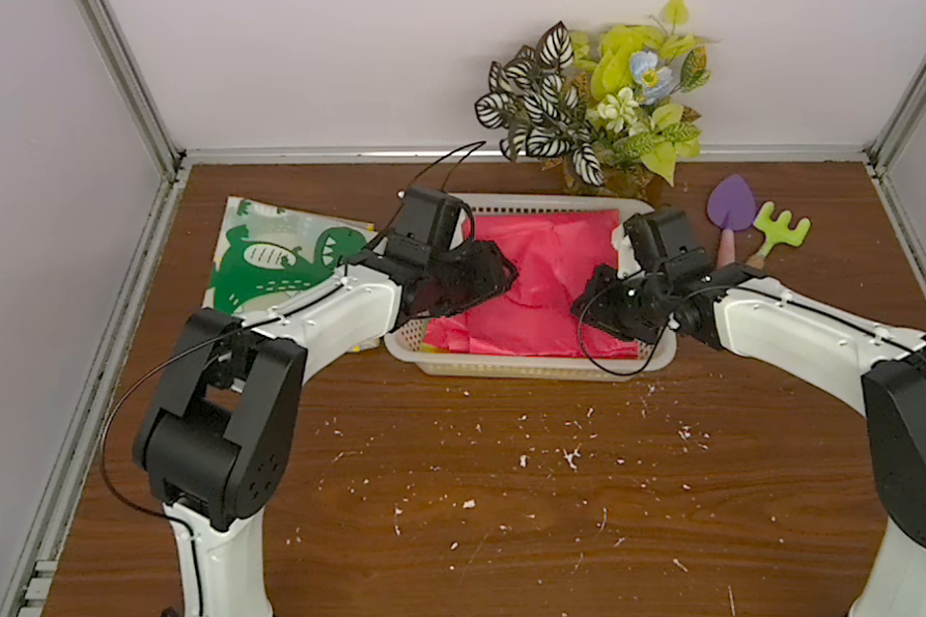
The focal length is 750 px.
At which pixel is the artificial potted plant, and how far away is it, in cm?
(612, 107), 96.0 cm
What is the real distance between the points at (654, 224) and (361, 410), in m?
0.455
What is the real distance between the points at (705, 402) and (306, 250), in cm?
57.4
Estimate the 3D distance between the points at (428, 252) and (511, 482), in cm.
31.5
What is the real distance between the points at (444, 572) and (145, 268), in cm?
64.8
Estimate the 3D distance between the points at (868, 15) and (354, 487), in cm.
93.1
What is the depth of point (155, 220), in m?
1.224
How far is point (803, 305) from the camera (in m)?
0.630
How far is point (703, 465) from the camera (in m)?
0.906
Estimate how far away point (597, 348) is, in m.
0.925
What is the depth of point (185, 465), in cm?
52.0
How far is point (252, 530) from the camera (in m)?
0.591
